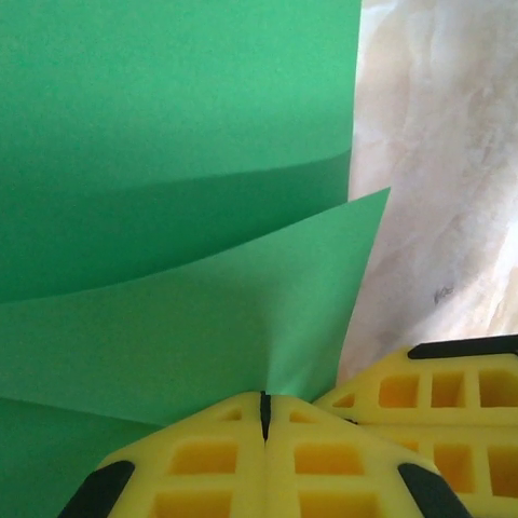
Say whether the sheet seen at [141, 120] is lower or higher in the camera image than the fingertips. higher
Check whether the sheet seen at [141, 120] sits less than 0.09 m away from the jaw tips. yes
